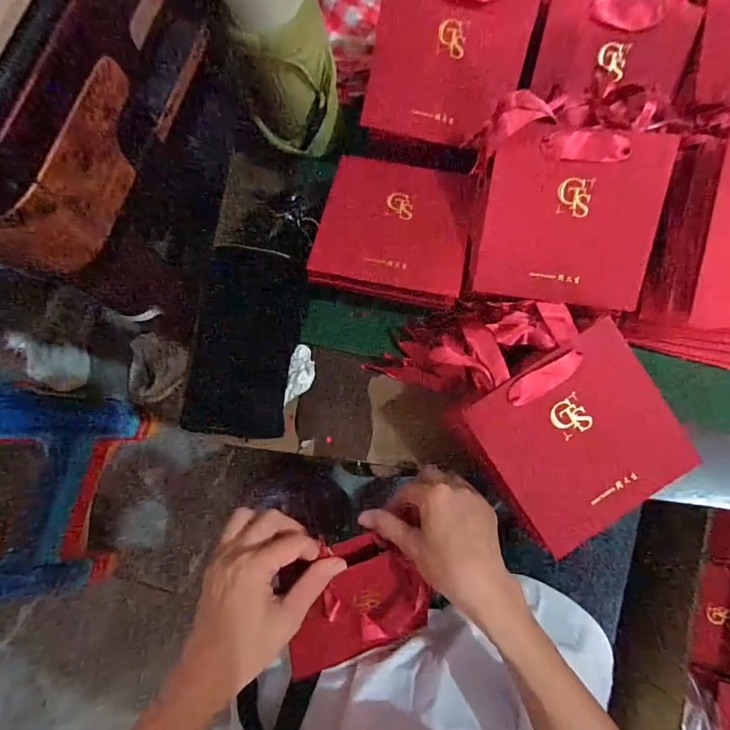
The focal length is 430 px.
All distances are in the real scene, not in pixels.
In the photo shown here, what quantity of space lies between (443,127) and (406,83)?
0.175ft

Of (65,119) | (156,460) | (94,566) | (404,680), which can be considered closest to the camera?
(65,119)

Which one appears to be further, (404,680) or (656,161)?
(404,680)

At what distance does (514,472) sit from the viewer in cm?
33.5

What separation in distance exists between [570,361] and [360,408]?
0.21 metres

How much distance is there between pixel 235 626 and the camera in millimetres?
286

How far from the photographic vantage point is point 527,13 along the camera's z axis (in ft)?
1.27

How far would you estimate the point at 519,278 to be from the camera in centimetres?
38.0

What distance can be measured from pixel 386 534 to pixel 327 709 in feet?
0.56

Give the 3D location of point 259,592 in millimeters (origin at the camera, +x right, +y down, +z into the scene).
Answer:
(-70, 155, 289)

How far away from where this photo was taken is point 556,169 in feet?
1.17

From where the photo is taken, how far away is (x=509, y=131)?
354 mm

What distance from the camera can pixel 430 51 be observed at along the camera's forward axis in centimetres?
41.2

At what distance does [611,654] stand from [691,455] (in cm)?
26.6

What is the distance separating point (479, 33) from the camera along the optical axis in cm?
39.7

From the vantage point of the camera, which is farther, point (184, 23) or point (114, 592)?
point (114, 592)

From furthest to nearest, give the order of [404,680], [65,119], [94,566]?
[94,566]
[404,680]
[65,119]

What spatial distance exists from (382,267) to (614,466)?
0.26m

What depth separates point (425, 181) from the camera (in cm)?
43.0

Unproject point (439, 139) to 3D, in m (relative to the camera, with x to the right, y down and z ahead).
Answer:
(0.076, -0.224, 0.434)

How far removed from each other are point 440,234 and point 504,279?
7.4 cm

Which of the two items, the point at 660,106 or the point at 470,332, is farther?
the point at 660,106

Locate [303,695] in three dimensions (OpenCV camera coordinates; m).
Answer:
(-0.055, 0.303, 0.386)
